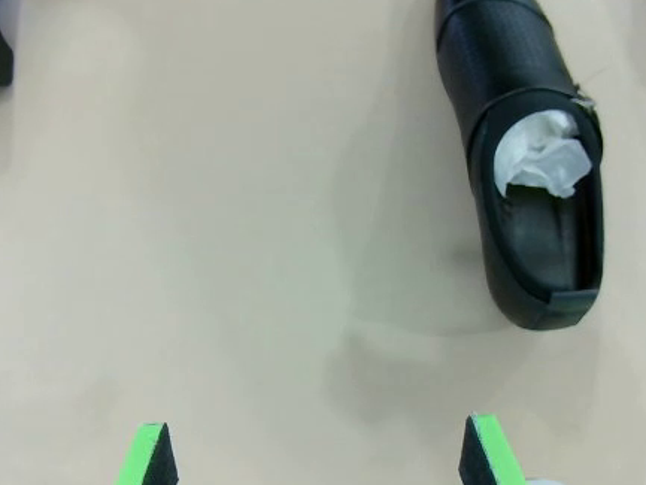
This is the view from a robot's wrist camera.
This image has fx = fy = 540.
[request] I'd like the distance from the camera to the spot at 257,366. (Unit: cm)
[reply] 37.2
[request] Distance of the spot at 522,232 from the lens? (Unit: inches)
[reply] 11.5
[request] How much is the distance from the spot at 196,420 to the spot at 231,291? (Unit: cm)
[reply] 9.9
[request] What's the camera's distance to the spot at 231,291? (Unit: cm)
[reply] 37.9
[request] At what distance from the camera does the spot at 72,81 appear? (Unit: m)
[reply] 0.417
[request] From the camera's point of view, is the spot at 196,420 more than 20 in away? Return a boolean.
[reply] False
